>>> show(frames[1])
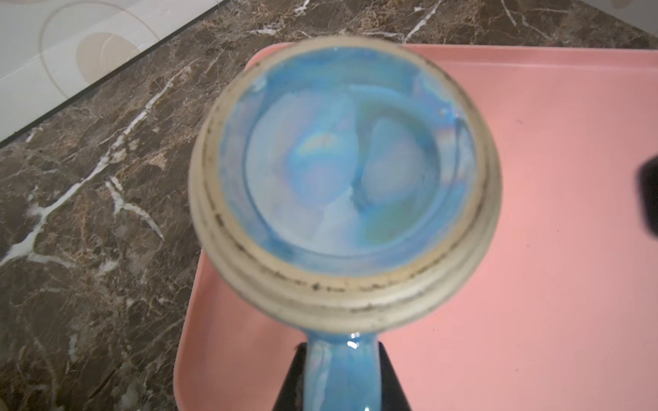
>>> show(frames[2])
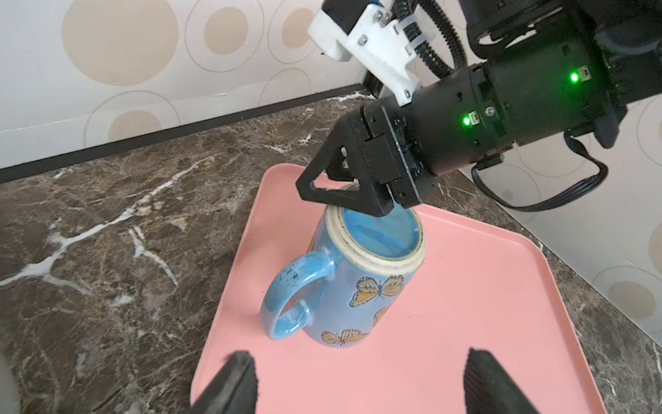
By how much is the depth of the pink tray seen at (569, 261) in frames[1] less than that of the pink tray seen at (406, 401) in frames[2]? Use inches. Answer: 6.3 in
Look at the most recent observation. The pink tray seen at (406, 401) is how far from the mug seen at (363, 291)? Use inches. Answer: 4.6 in
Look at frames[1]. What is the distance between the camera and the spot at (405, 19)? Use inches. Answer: 10.0 in
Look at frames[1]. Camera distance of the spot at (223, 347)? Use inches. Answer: 6.1 in
